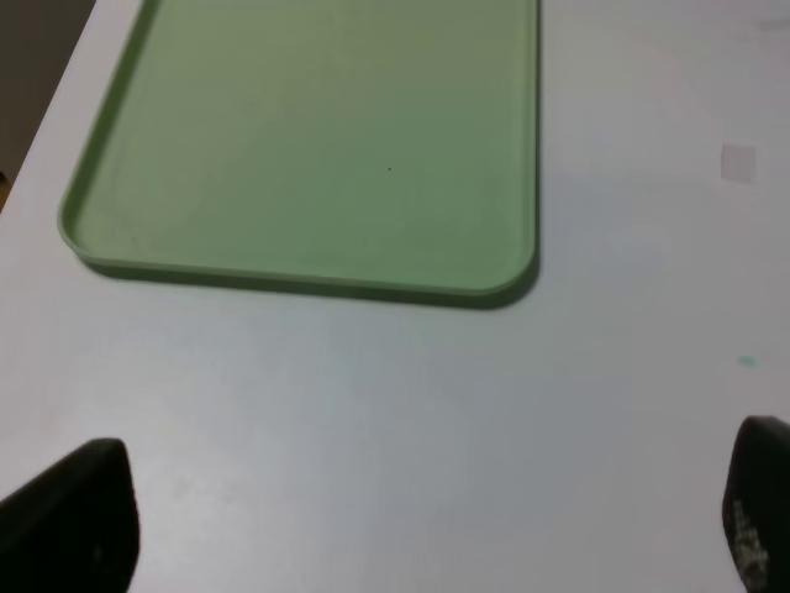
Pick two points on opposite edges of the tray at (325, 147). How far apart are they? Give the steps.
Actual size ≈ 26.5 cm
Edge pixels: (83, 153), (536, 153)
Size in pixels = 536 - 83 = 453 px
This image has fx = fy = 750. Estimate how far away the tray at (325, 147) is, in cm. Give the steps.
Distance = focal length * actual size / size in pixels = 750 * 26.5 / 453 = 43.9 cm
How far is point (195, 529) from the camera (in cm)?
33.5
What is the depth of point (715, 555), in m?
0.327
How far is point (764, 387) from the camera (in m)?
0.367
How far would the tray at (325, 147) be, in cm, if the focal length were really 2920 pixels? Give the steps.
Distance = focal length * actual size / size in pixels = 2920 * 26.5 / 453 = 170.8 cm
